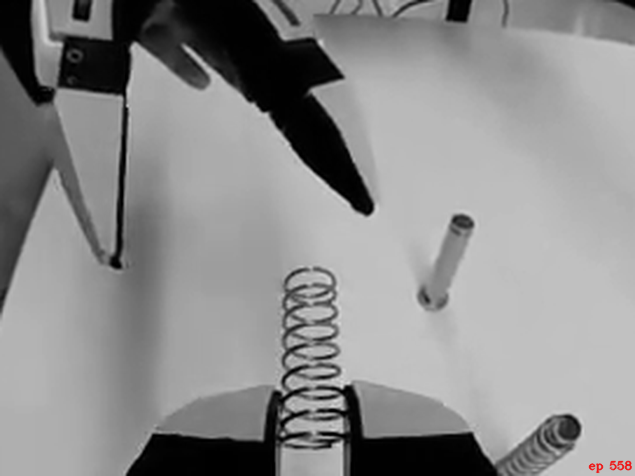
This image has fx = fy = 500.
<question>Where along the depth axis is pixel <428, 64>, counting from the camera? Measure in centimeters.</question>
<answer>Approximately 47.3 centimetres.</answer>
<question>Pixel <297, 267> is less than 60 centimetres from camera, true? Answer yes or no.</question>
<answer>Yes</answer>
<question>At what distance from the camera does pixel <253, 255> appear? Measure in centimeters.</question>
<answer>Close to 27.2 centimetres.</answer>
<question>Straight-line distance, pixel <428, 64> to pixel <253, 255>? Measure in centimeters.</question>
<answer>Close to 31.2 centimetres.</answer>
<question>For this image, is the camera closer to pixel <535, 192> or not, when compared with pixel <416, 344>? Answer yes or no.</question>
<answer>No</answer>
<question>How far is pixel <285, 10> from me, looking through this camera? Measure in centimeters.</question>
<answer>Roughly 17.3 centimetres.</answer>
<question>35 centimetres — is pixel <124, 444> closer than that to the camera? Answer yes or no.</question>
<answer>Yes</answer>
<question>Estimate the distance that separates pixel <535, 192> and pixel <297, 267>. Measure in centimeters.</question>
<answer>Around 18.8 centimetres, point to point.</answer>
